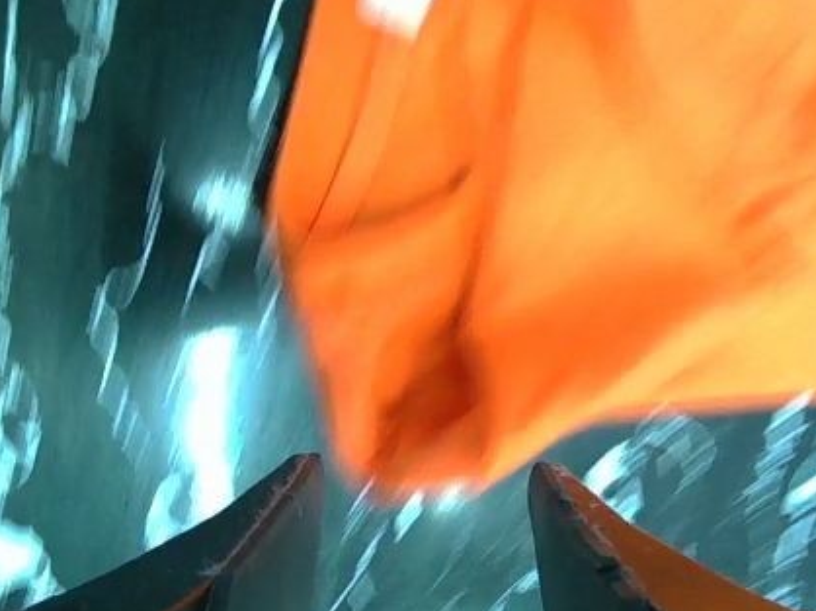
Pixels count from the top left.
would 9 inches of forward travel leave the gripper short of the orange cloth at pixel (688, 155) -> no
Q: lateral offset of the orange cloth at pixel (688, 155) from the end effector's fingertips. Report lengths in inches. No need to be exact. Answer in a sentence. -> The lateral move that lines the hand up with the orange cloth at pixel (688, 155) is 3 inches to the right.
